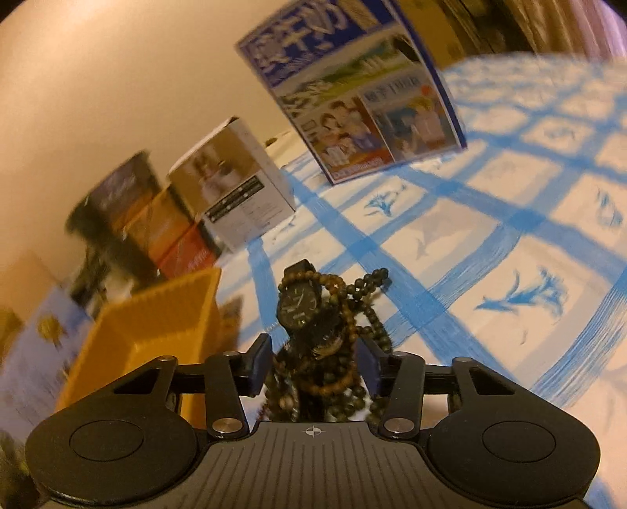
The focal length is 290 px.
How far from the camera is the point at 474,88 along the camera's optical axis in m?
0.47

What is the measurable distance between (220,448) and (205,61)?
131.8 cm

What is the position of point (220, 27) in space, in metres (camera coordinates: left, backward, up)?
(0.381, -0.853, 1.006)

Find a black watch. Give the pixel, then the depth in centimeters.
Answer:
(300, 307), 24.7 centimeters

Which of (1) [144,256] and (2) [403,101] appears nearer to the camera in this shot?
(2) [403,101]

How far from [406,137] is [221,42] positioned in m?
1.06

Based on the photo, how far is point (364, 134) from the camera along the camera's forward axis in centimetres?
37.5

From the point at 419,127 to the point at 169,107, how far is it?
1091 mm

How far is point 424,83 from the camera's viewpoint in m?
0.28

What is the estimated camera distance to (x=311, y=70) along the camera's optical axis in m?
0.33

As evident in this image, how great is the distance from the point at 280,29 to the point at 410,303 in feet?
1.21

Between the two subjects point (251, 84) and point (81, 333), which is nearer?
point (81, 333)

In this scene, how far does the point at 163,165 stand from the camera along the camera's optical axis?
3.576ft

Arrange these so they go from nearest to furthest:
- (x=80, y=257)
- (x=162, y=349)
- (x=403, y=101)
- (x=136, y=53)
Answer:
(x=403, y=101) < (x=162, y=349) < (x=136, y=53) < (x=80, y=257)

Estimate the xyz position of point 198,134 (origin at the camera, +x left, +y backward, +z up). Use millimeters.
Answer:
(477, -1073, 575)

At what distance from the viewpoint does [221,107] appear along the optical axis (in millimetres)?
1046

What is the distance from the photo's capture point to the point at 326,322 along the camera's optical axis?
0.673 ft

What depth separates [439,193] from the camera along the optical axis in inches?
11.34
